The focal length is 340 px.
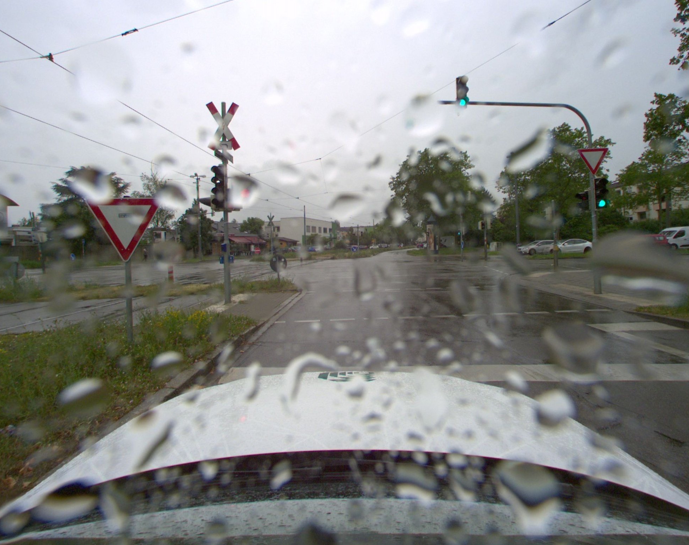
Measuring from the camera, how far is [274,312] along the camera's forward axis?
772 cm

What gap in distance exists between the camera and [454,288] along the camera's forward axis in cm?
1119

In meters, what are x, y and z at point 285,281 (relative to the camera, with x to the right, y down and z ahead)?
(-2.13, 0.29, 12.30)

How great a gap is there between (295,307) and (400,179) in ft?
151

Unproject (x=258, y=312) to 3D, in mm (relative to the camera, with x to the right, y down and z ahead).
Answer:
(-1889, 842, 7608)

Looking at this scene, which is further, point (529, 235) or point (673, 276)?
point (529, 235)

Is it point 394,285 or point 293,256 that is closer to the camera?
point 394,285

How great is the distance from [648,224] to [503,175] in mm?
32034

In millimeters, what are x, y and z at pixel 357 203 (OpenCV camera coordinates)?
(1251, -7159, 35586)

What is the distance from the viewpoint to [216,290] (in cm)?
1114

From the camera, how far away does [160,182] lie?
45.3 m

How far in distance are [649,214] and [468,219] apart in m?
44.3

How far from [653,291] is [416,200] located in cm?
4114

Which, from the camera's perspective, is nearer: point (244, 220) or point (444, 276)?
point (444, 276)

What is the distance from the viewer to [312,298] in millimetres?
9656

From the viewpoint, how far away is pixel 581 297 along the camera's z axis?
9.24 m

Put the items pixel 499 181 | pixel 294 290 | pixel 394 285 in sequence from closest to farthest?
pixel 294 290
pixel 394 285
pixel 499 181

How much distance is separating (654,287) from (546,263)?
10.8 meters

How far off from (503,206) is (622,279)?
3581 centimetres

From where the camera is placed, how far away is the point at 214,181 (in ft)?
28.4

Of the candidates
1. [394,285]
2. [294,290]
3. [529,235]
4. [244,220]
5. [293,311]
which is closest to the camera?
[293,311]

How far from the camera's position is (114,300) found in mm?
10803

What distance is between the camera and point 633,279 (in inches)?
445
